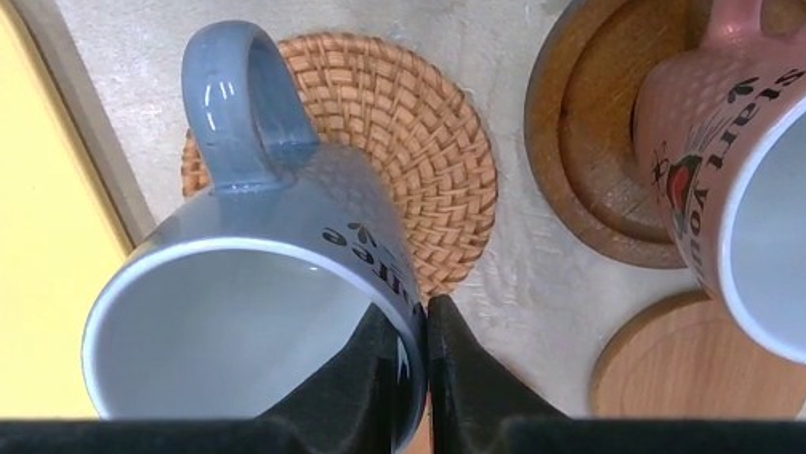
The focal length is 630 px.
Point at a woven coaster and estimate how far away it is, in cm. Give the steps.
Pixel: (372, 97)
Opposite edges: (339, 34), (480, 252)
Span in the image = sqrt((480 - 339)^2 + (252 - 34)^2) = 260 px
True span: about 8.8 cm
Distance from the camera = focal length * true span / span in the image = 630 * 8.8 / 260 = 21.3 cm
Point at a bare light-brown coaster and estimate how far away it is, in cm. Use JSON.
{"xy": [683, 358], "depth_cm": 24.9}
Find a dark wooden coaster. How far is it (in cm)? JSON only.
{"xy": [643, 13], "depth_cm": 19.0}
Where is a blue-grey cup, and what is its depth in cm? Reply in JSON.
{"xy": [255, 281], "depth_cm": 16.2}
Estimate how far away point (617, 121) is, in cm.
20.5
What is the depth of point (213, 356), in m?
0.153
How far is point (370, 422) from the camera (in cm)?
7.7
